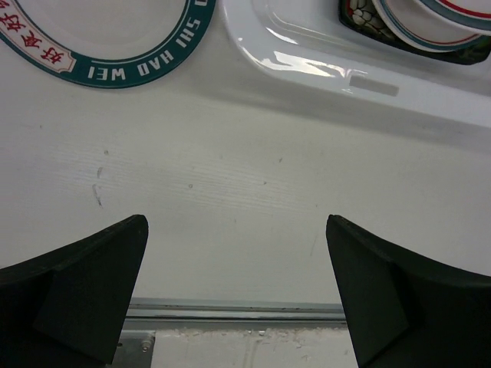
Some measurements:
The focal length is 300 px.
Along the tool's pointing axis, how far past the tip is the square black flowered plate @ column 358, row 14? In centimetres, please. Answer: 22.8 cm
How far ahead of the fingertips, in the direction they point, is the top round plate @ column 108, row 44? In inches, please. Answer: 7.4 in
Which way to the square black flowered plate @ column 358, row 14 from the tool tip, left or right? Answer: right
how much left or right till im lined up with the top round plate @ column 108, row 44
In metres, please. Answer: left: 0.120 m
